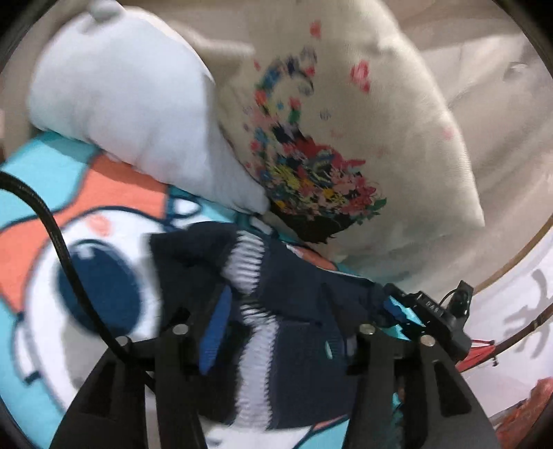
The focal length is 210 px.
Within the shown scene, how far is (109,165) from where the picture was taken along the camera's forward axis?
0.701ft

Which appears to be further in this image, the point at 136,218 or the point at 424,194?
the point at 136,218

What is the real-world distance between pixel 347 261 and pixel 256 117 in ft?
1.045

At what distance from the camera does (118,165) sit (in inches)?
8.78

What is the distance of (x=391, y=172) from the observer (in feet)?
0.572

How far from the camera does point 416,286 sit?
0.451 metres

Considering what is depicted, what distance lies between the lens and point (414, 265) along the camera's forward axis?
0.377 m

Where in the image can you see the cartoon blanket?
[86,259]

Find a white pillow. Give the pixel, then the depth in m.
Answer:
[131,114], 0.151 m

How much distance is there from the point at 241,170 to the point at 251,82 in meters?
0.111

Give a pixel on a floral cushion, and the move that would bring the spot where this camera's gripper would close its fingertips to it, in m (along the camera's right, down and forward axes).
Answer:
(346, 138), offset (0.063, -0.117, 0.037)

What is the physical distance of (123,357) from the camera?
0.056 m

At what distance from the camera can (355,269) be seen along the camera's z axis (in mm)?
421

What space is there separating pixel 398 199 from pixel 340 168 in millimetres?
72

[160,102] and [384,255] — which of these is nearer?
[160,102]

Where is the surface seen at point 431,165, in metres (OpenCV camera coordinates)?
(0.151, -0.064, 0.158)

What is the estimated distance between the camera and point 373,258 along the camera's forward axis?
406 mm

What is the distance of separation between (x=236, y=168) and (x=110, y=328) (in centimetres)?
22.5

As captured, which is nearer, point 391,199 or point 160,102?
point 160,102

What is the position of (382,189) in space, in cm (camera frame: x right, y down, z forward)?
(10.8, -4.2, 19.2)
